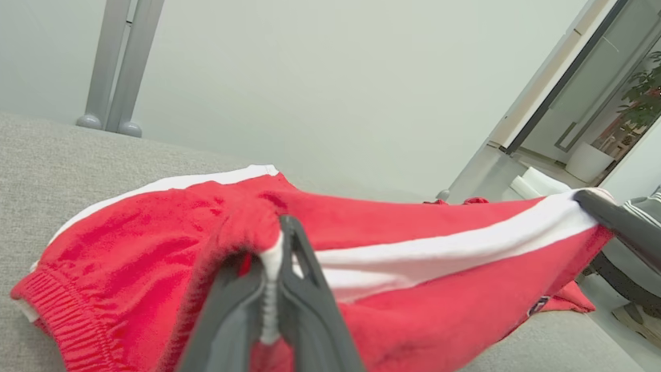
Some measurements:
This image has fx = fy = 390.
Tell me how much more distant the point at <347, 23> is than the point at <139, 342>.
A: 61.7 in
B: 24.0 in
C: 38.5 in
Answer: B
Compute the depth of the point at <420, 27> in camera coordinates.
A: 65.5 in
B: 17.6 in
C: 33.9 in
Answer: C
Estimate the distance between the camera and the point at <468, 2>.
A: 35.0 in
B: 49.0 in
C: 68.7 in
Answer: A
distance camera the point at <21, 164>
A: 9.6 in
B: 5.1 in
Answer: A
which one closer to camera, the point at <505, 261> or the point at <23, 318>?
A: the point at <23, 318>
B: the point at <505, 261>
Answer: A
